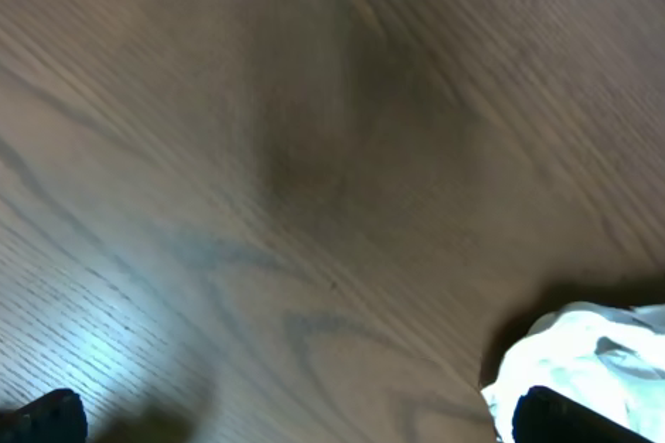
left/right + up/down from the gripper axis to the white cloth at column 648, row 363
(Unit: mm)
266 millimetres to the right; 158 millimetres down
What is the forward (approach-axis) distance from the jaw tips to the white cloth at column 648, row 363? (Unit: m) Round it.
Around 0.20 metres
